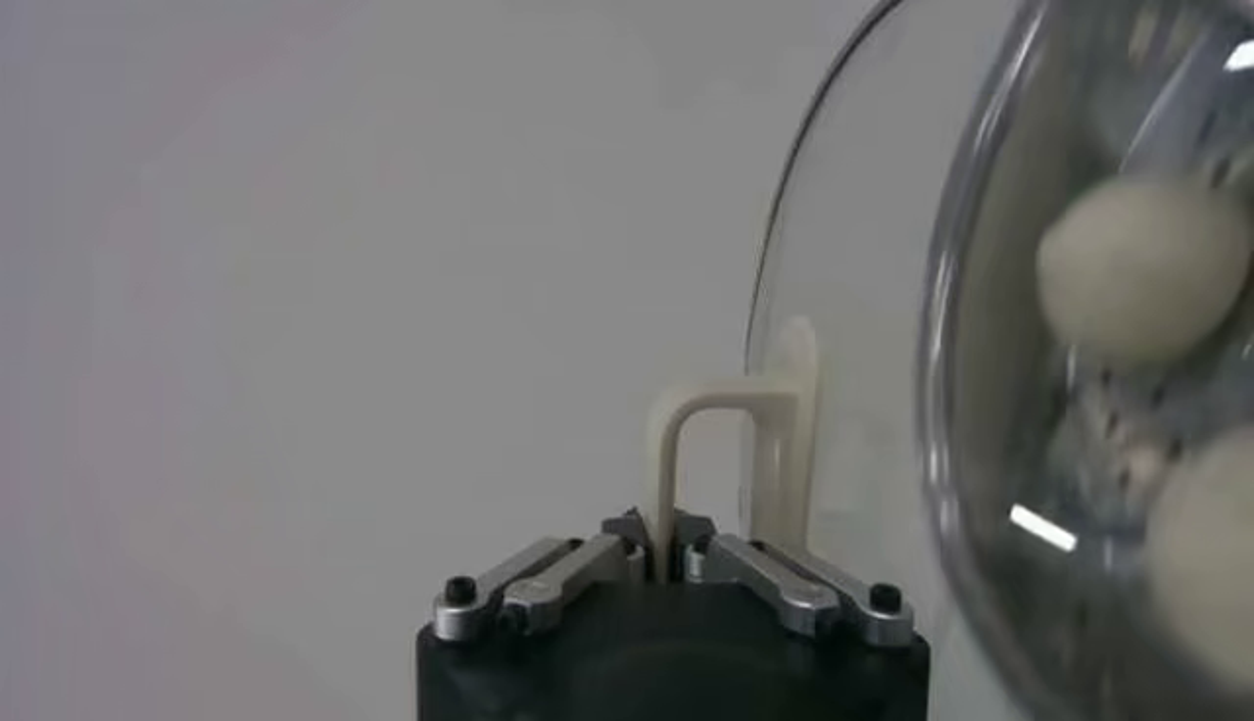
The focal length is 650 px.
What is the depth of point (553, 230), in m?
0.52
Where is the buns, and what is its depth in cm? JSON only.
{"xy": [1149, 265], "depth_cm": 23.2}
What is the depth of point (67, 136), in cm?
49.4
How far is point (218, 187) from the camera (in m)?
0.51
